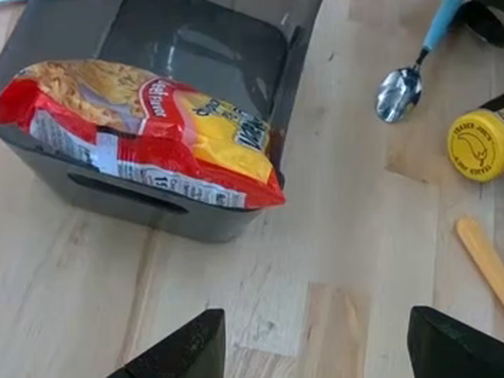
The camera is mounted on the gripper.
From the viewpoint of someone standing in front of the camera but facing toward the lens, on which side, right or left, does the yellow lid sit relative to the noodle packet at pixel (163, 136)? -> left
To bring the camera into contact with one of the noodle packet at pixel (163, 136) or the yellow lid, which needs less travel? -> the noodle packet
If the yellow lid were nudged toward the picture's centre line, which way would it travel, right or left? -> left
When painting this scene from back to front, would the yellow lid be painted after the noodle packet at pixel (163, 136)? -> no
